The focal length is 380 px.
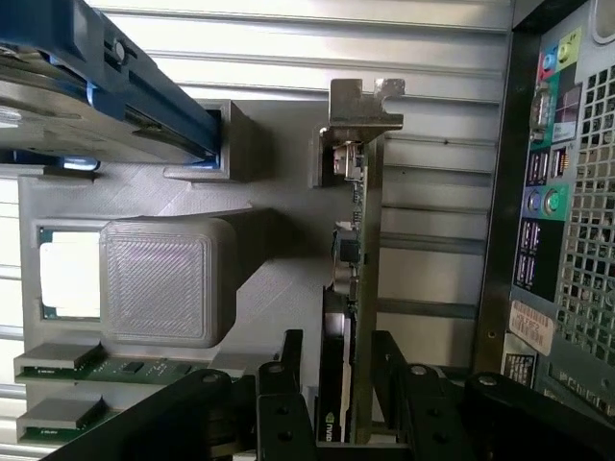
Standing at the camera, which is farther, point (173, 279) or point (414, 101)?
point (414, 101)

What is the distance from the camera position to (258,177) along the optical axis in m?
0.219

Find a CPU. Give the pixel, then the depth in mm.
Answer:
(67,275), 213 mm

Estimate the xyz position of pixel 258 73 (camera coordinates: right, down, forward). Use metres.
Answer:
(-0.028, -0.095, 0.221)

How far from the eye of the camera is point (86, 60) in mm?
80

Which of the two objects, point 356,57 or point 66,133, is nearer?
point 66,133

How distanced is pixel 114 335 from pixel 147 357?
166mm

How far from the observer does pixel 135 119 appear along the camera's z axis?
11.6 cm

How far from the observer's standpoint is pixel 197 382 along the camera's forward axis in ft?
0.322

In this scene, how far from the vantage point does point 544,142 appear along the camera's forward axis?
185 millimetres

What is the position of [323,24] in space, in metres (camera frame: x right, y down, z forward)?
(0.010, -0.121, 0.216)

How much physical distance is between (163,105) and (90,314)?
0.494 ft

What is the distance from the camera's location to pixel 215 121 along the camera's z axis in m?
0.178

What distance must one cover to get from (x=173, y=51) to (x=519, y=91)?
0.195 m

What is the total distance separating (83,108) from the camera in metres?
0.100

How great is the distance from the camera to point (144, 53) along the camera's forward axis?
110mm

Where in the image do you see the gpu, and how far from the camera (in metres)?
(360,288), 0.143 metres

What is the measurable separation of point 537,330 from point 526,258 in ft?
0.121
